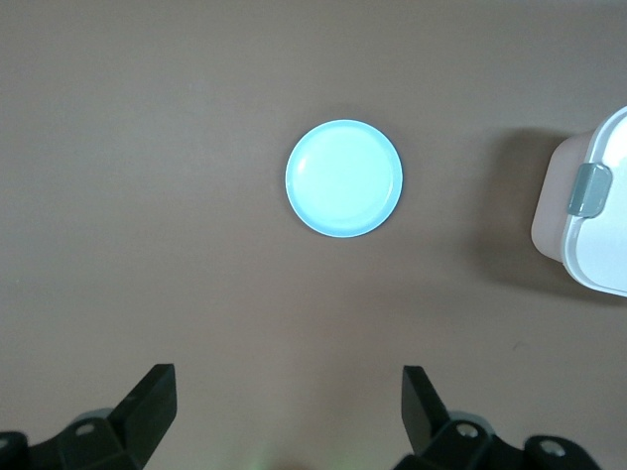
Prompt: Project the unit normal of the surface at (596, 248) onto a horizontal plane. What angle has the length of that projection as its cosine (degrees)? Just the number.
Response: 88

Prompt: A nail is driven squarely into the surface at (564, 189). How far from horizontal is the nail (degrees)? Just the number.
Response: 15

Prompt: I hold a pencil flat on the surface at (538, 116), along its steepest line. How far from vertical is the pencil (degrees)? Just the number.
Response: 90

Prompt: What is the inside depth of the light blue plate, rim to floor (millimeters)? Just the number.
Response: 10

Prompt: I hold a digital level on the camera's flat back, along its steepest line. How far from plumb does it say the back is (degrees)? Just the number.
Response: 82

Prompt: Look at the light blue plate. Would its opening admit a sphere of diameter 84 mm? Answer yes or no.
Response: yes

